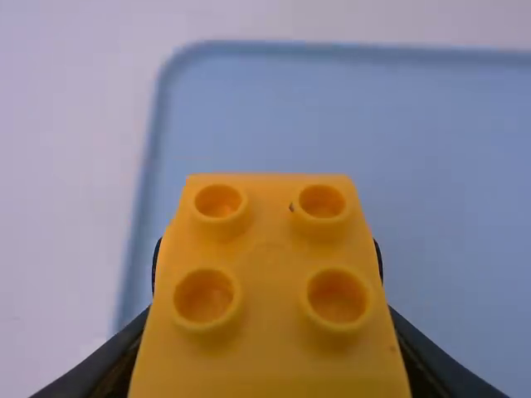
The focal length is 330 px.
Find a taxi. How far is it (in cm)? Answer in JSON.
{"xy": [270, 241], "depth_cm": 6.9}
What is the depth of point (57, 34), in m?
0.230
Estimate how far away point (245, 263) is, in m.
0.066
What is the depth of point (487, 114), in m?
0.208
